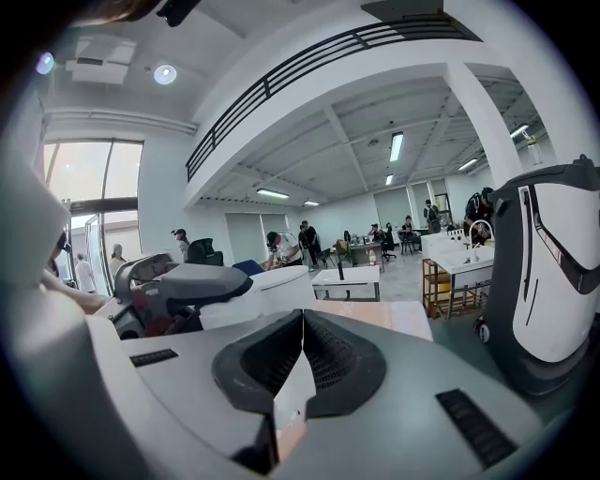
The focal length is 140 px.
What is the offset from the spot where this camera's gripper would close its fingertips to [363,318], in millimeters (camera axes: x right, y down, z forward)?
(231, 235, 347)

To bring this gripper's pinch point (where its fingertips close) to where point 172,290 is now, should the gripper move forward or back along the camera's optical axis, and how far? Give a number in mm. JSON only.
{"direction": "back", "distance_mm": 19}

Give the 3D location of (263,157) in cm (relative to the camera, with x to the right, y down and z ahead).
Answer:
(-74.7, -160.5, 252.1)

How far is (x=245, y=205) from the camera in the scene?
4645 mm

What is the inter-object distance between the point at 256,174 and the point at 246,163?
0.362 meters

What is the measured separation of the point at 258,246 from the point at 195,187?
2.818 metres

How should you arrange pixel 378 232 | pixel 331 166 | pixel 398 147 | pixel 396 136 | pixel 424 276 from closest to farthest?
pixel 424 276 → pixel 396 136 → pixel 398 147 → pixel 331 166 → pixel 378 232

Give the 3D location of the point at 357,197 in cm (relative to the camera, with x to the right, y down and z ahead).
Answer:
(207.9, -156.5, 496.2)

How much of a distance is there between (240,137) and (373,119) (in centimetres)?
211.8

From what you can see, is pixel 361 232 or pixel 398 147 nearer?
pixel 398 147

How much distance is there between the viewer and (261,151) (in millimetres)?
2294

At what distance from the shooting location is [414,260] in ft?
10.997

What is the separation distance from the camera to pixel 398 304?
0.467 meters

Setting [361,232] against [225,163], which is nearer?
[225,163]

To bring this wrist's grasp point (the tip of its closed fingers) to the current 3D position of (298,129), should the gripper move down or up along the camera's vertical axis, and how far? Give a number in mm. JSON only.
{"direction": "up", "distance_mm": 1797}

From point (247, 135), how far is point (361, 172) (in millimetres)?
3196

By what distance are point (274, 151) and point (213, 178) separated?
1.239 m

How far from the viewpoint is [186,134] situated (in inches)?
117.52

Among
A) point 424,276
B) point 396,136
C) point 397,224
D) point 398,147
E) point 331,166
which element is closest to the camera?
point 424,276

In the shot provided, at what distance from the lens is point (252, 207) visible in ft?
15.948

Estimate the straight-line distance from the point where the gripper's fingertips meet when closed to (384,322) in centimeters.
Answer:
46.4

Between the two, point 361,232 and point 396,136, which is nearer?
point 396,136

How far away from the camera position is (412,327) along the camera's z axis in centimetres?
32.6

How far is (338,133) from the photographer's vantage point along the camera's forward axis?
1846 millimetres

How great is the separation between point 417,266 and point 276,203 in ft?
16.404

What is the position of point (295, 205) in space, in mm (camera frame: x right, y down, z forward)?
(-243, -1351, 5601)

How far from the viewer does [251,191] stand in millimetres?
3936
